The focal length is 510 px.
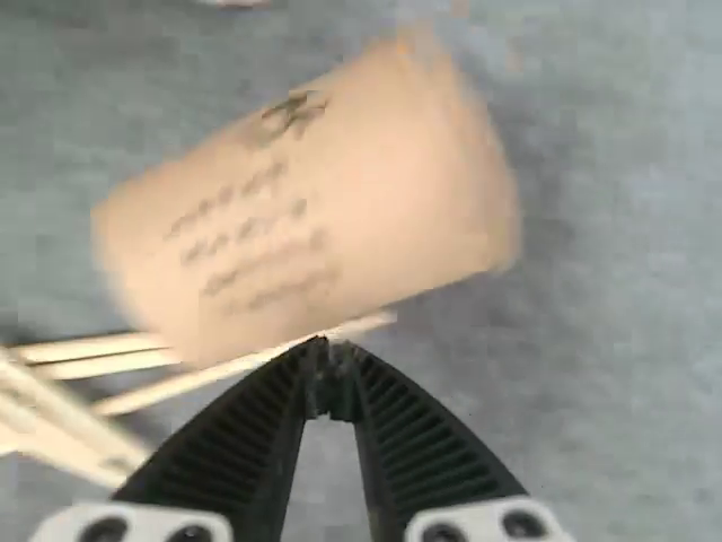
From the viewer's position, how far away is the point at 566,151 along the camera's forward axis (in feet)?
0.65

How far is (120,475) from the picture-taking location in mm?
163

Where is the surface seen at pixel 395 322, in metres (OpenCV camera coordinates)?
(0.009, 0.019, 0.188)

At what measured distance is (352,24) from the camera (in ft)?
0.56

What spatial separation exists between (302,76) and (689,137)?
6.37 inches

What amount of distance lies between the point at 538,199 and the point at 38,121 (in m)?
0.17

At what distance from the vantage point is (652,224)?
213mm

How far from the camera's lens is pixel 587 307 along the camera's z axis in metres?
0.21

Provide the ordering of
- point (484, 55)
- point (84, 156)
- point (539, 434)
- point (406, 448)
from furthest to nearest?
point (539, 434), point (484, 55), point (84, 156), point (406, 448)

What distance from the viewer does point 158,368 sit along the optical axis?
0.17 m

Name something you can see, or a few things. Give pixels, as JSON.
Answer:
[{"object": "lone cup", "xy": [305, 215]}]

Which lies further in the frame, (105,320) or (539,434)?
(539,434)

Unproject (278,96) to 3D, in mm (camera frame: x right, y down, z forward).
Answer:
(-31, -58, 168)

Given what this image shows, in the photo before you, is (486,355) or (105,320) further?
(486,355)

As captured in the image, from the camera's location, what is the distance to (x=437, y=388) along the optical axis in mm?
196

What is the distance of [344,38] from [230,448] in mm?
137

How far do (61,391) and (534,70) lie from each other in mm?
195

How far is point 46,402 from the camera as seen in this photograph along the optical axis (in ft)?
0.50
